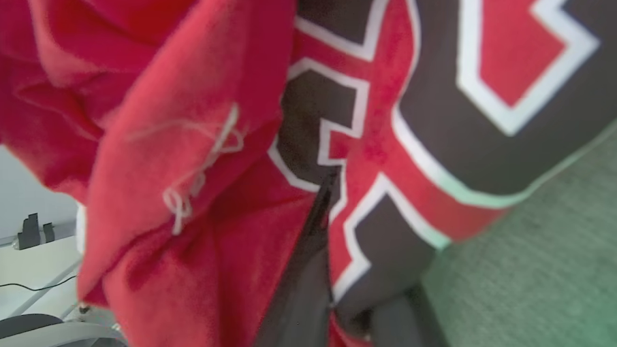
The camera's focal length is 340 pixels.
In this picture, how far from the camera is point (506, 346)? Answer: 7.9cm.
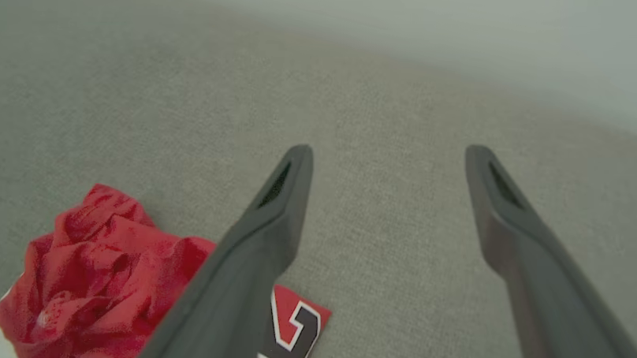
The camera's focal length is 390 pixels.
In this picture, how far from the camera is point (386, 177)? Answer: 34.4cm.
